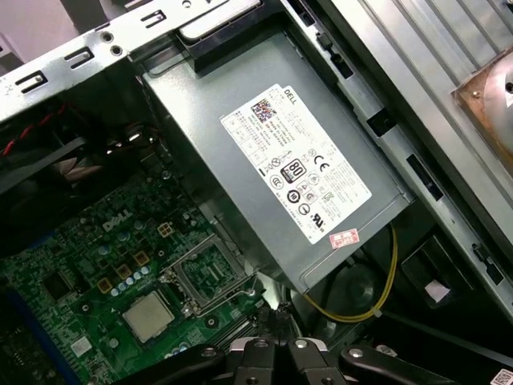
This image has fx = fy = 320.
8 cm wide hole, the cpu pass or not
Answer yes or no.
Yes
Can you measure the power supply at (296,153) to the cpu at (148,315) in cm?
19.4
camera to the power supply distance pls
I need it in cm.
16.4
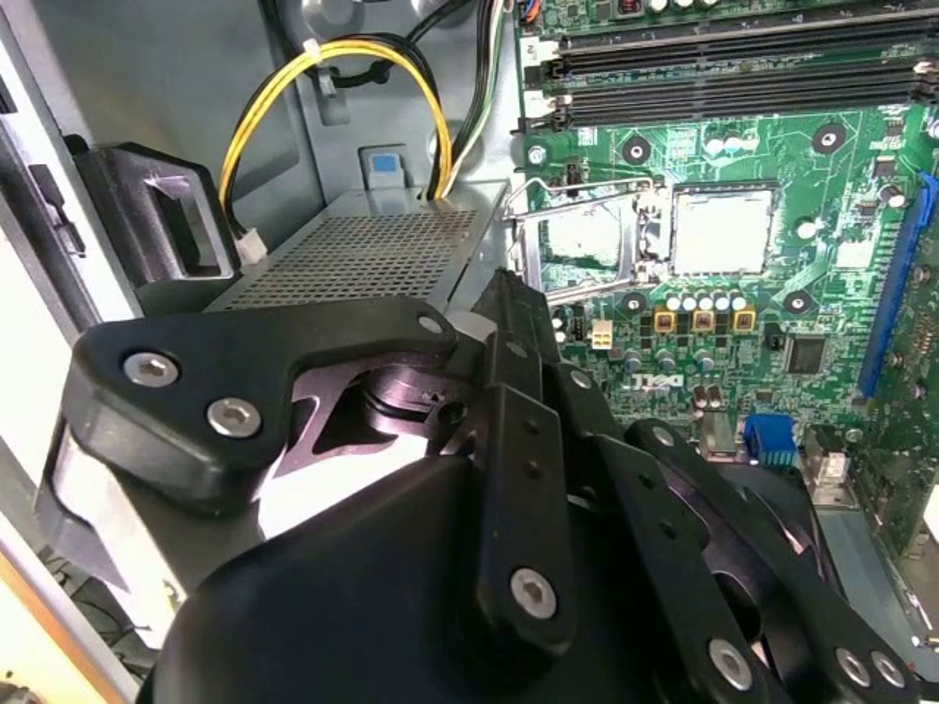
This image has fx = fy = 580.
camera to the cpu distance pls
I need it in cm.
25.5
